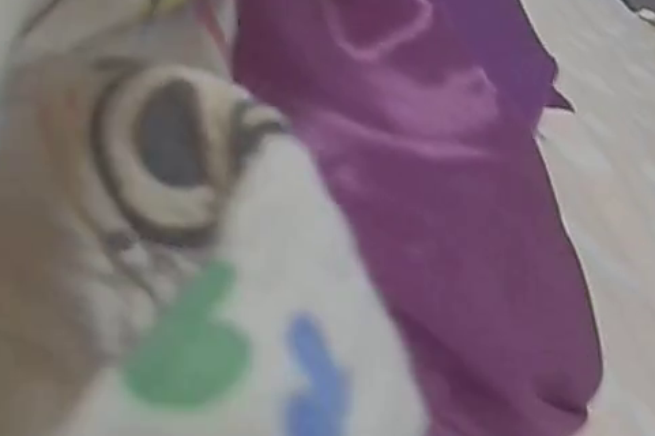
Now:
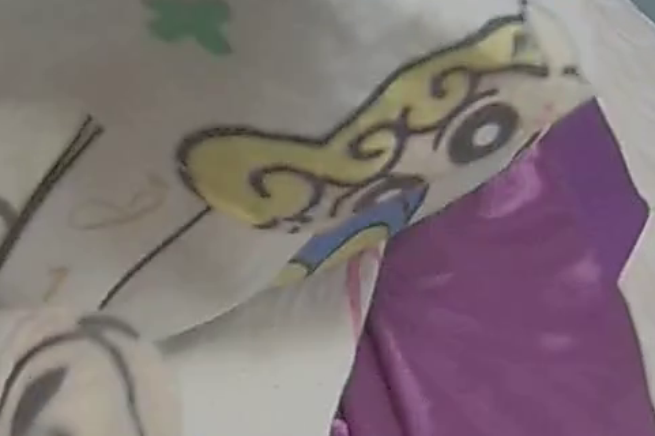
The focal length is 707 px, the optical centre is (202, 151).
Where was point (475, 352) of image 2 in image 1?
[343, 171]
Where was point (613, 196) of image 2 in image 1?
[515, 43]
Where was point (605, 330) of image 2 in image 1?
[507, 166]
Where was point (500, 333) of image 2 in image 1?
[374, 153]
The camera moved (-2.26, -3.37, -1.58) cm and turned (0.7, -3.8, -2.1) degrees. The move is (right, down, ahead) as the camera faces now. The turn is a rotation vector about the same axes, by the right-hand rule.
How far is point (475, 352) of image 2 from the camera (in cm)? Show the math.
Match in image 1: (343, 171)
Lens distortion: too large to triangulate
Estimated depth ≈ 13.1 cm
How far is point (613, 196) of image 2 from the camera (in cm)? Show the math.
Match in image 1: (515, 43)
Lens distortion: too large to triangulate
Estimated depth ≈ 17.3 cm
